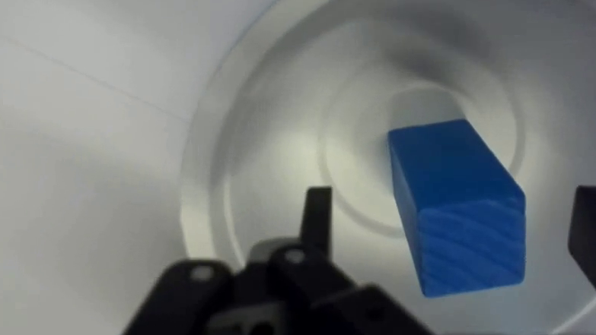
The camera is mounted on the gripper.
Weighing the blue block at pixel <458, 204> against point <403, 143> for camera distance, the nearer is the blue block at pixel <458, 204>.
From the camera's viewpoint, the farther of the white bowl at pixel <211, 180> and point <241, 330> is the white bowl at pixel <211, 180>.
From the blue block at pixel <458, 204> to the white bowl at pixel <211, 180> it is 2.9 inches.
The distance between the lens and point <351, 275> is 8.9 inches.
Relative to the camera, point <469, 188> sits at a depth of 6.5 inches.
